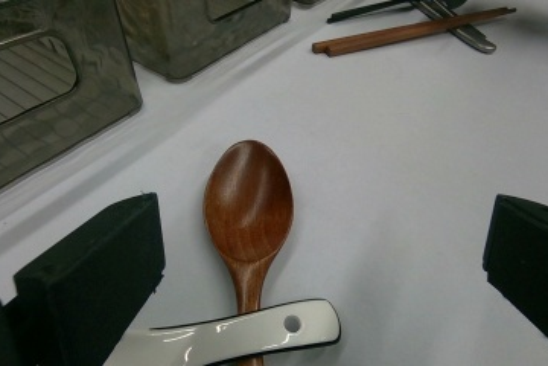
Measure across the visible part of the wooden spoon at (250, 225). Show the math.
Real span ≈ 3.9 cm
Opposite edges: (212, 238), (293, 211)
Span in pixels = √((293 - 212)² + (238 - 211)²) = 85 px
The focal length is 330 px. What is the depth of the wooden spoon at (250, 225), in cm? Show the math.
Distance = focal length × real span / span in pixels = 330 × 3.9 / 85 = 15.1 cm
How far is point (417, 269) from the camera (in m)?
0.159
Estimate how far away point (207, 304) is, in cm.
13.7
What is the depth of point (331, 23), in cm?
32.0
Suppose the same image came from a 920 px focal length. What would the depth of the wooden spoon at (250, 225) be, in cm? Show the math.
Distance = focal length × real span / span in pixels = 920 × 3.9 / 85 = 42.2 cm
